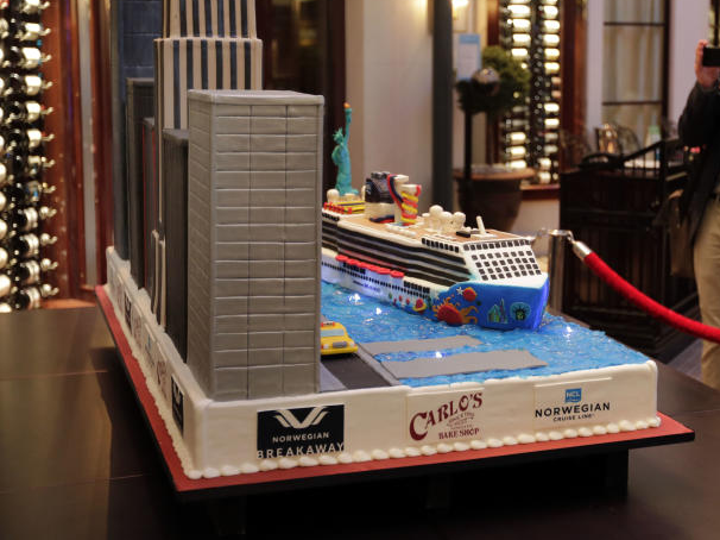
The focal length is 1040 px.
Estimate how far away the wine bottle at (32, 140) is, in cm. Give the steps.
Endpoints: (13, 133), (51, 141)
Physical span ≈ 17.6 cm
Span in the image = √((51 − 13)² + (141 − 133)²) = 39 px
Depth = focal length × physical span / span in the image = 1040 × 17.6 / 39 = 469.3 cm
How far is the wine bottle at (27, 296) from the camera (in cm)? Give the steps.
Endpoints: (10, 299), (43, 298)
Physical span ≈ 14.6 cm
Span in the image = √((43 − 10)² + (299 − 298)²) = 33 px
Depth = focal length × physical span / span in the image = 1040 × 14.6 / 33 = 460.1 cm
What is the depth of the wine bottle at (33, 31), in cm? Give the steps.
Endpoints: (16, 31), (50, 31)
Physical span ≈ 14.8 cm
Span in the image = 50 − 16 = 34 px
Depth = focal length × physical span / span in the image = 1040 × 14.8 / 34 = 452.7 cm
